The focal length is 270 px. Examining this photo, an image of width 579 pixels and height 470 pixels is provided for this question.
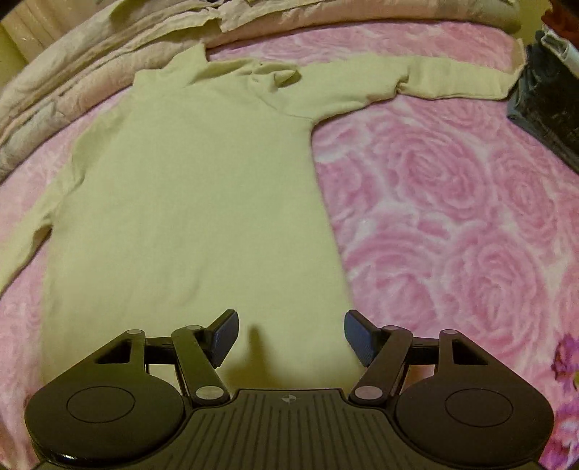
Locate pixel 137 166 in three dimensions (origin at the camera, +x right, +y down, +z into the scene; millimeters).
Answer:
(-188, -106, 289)

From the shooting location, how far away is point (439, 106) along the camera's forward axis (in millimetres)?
256

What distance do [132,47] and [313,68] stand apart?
1.109ft

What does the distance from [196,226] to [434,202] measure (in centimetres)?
21.5

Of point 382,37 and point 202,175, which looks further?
point 382,37

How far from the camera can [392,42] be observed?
12.73 inches

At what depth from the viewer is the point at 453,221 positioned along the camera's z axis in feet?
0.67

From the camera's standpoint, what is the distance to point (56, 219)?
0.28m

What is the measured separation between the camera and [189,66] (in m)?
0.33

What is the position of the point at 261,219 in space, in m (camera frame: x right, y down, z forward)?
(-0.022, -0.026, 0.224)

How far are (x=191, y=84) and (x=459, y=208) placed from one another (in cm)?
37.9

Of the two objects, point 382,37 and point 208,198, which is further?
point 382,37

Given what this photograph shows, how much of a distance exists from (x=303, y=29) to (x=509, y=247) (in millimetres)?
462

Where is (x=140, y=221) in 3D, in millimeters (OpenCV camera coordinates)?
(-154, -31, 252)

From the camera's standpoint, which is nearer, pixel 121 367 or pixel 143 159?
pixel 121 367

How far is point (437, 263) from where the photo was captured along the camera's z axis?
0.19 meters

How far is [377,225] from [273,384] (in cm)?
14.8

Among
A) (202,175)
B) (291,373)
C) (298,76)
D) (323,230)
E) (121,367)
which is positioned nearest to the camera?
(121,367)

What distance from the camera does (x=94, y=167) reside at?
31.6 centimetres

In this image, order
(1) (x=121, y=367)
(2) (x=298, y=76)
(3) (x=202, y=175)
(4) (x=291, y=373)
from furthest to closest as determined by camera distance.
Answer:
(2) (x=298, y=76)
(3) (x=202, y=175)
(4) (x=291, y=373)
(1) (x=121, y=367)

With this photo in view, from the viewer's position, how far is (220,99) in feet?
1.01

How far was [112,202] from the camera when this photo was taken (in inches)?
10.74

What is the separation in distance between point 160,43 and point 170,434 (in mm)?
534
